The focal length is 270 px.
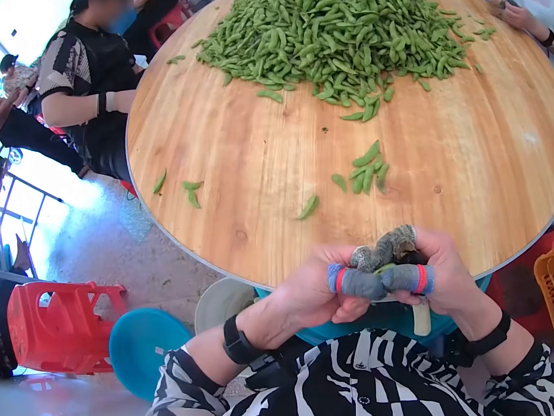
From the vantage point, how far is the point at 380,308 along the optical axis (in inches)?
13.46

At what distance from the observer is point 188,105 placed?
527 millimetres

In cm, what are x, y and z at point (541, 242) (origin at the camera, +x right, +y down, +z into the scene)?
(76.1, 8.5, 49.3)

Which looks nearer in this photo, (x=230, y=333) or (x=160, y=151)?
(x=230, y=333)

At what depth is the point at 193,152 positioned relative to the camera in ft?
1.545

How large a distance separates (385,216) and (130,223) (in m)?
1.455

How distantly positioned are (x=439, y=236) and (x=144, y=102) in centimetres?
68.3

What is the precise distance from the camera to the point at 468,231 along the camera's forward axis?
0.310 m

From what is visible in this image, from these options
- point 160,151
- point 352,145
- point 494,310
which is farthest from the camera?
point 160,151

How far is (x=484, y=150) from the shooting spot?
0.341 metres

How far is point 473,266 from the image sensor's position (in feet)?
0.967

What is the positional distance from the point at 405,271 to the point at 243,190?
0.276 m

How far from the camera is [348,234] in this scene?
14.08 inches

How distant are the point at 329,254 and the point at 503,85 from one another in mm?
525

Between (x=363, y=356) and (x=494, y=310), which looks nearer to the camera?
(x=494, y=310)

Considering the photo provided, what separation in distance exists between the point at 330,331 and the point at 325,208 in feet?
0.583

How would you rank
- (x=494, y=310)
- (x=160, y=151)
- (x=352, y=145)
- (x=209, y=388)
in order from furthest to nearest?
(x=160, y=151), (x=352, y=145), (x=209, y=388), (x=494, y=310)

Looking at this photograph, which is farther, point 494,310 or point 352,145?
point 352,145

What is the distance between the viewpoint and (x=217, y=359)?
10.60 inches

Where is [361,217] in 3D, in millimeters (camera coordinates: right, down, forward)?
(117, 13, 361)

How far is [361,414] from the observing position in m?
0.176

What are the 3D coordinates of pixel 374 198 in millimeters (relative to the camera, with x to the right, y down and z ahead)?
(138, -15, 365)

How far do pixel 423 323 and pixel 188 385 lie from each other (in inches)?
11.92
